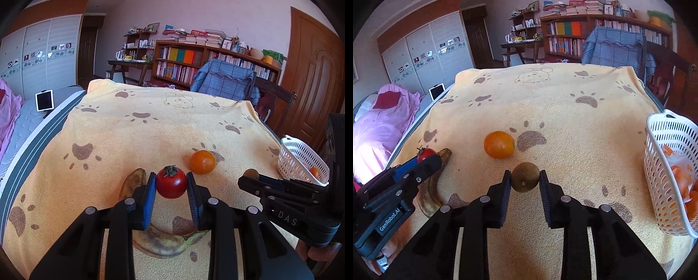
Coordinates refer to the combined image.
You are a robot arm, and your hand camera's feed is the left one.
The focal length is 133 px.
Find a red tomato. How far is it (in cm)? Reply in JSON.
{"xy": [171, 182], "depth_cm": 10.4}
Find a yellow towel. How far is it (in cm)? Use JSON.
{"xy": [120, 133], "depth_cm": 23.8}
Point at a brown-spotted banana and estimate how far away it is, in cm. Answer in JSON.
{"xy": [166, 243], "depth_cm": 9.8}
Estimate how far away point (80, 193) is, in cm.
13.3
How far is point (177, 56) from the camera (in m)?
1.510
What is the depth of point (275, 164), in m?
0.261
